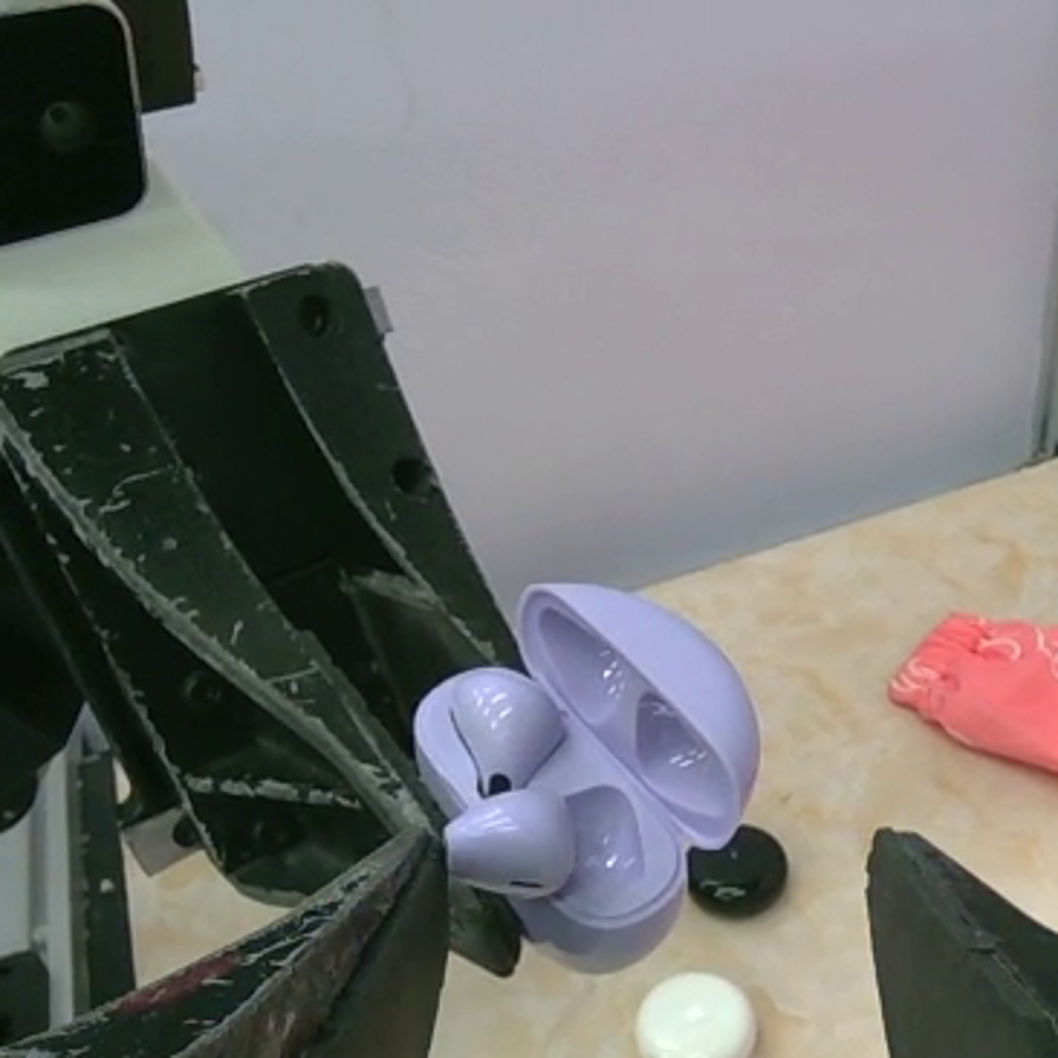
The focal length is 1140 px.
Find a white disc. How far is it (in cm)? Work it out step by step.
Pixel: (698, 1033)
Opposite edges: (634, 1030), (758, 1030)
Span in the image = 758 - 634 = 124 px
True span: about 5.0 cm
Depth = focal length * true span / span in the image = 1140 * 5.0 / 124 = 46.0 cm
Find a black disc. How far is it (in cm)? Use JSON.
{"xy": [735, 868], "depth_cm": 51.9}
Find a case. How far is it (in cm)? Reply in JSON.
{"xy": [611, 819], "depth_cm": 15.7}
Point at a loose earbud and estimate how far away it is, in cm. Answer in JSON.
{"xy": [513, 842], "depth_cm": 14.7}
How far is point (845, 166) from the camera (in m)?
0.706
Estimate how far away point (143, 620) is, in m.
0.192
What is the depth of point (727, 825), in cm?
15.1
